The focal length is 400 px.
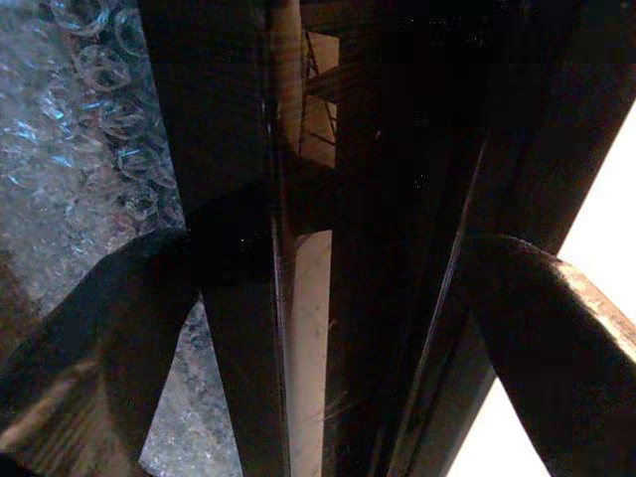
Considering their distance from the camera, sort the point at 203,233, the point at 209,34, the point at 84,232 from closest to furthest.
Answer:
the point at 209,34 → the point at 203,233 → the point at 84,232

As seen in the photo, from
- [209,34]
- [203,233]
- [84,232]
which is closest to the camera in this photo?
[209,34]

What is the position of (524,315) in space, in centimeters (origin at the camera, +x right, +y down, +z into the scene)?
(4.0, 1.6, 7.7)

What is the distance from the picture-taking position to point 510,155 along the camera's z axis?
0.08 metres

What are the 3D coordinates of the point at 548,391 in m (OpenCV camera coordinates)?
(0.041, 0.028, 0.071)

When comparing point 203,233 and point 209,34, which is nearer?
point 209,34

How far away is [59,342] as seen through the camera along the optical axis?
5.7 cm

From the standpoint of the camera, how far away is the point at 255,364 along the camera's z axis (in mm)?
103

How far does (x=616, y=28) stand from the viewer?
0.07m

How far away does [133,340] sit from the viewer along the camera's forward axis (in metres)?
0.07

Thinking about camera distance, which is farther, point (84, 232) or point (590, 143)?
point (84, 232)

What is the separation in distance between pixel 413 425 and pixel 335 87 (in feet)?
0.41

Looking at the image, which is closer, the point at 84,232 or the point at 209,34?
the point at 209,34

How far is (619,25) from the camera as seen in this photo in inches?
2.68

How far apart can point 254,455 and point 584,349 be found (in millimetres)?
110

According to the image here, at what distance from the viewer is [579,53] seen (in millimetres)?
70

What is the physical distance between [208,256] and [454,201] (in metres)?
0.06

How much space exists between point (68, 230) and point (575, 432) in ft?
0.42

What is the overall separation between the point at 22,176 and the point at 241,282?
70mm

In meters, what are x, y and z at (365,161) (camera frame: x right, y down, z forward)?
(0.010, -0.016, 0.090)

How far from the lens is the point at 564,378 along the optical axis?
0.07 metres

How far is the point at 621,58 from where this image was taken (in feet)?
0.23

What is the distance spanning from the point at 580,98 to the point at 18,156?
0.421 feet
